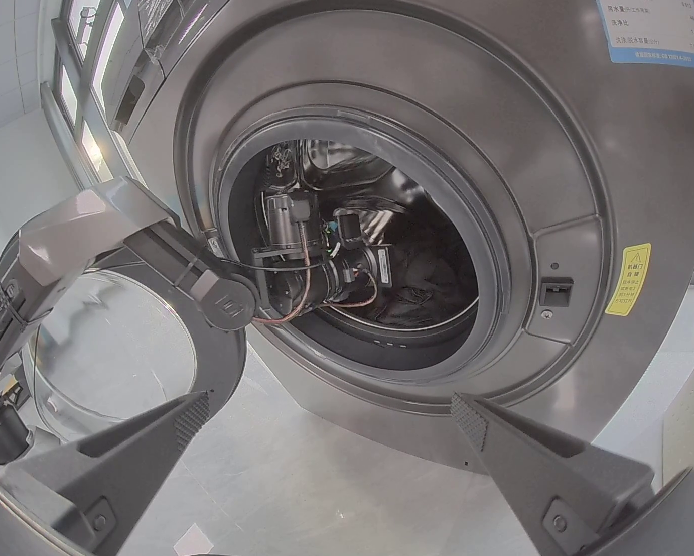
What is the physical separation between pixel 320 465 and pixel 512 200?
63.6cm

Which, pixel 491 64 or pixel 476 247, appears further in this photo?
pixel 476 247

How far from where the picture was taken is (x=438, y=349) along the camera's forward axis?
298 mm

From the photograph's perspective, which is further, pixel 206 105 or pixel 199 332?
pixel 199 332

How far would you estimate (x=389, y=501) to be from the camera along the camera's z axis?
1.394 ft

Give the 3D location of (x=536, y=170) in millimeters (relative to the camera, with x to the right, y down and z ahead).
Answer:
(104, -56, 118)

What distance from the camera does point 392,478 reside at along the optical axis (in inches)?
18.17

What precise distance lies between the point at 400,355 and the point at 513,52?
0.325m

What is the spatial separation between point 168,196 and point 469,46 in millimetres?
386

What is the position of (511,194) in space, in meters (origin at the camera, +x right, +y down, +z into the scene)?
(0.097, -0.047, 0.135)

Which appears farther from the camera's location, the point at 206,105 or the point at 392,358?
the point at 392,358

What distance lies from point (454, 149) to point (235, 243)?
10.50 inches

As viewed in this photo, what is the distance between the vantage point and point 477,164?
134mm

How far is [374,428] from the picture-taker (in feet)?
1.582

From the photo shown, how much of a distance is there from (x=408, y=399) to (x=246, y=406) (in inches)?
23.54

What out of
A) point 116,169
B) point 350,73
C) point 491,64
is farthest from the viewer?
point 116,169

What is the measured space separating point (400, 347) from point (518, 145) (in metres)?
0.285

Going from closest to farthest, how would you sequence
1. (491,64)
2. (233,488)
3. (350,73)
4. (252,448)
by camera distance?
(491,64), (350,73), (233,488), (252,448)

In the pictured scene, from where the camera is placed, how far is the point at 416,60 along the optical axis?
108mm

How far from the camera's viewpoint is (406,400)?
1.136ft

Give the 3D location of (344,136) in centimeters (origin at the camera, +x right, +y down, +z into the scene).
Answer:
(0.0, -9.2, 15.6)

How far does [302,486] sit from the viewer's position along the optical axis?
492 mm

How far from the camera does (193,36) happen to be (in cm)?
13.3
